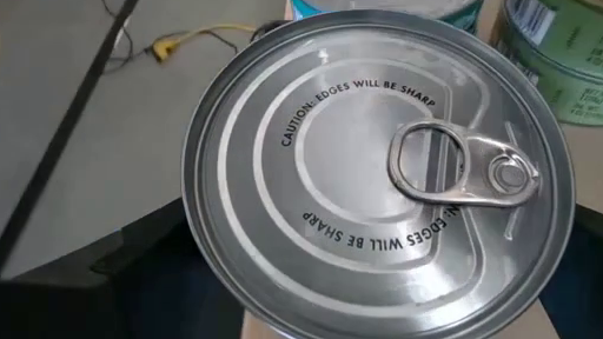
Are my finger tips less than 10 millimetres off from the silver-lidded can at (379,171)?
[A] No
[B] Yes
A
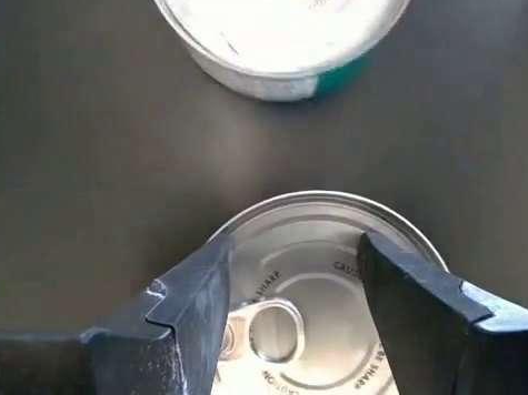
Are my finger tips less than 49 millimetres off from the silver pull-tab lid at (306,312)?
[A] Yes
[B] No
A
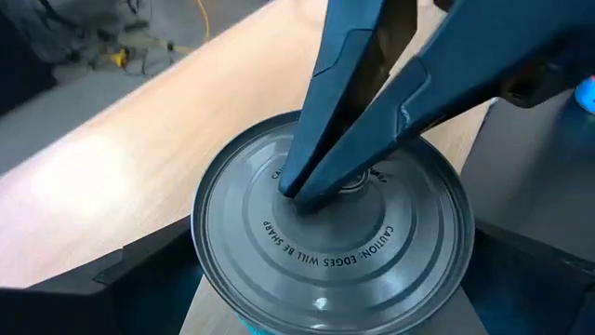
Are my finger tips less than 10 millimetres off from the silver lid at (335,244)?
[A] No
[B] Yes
A
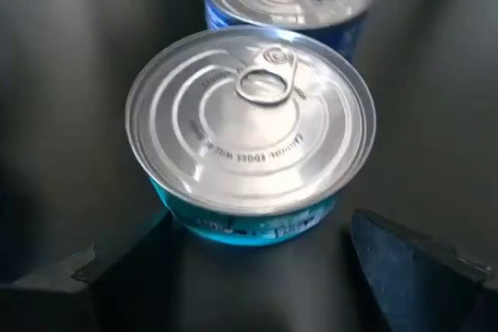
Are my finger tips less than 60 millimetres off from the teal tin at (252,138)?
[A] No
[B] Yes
B
